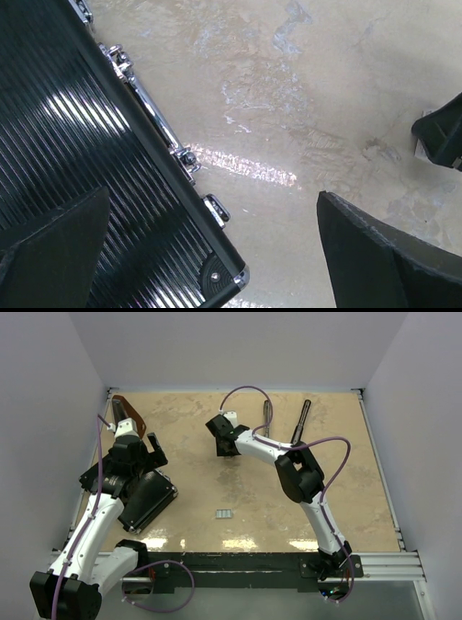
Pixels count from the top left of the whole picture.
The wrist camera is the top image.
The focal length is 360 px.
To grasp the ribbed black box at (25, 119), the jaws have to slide left.
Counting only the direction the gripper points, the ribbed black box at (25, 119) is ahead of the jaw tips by 0.086 meters.
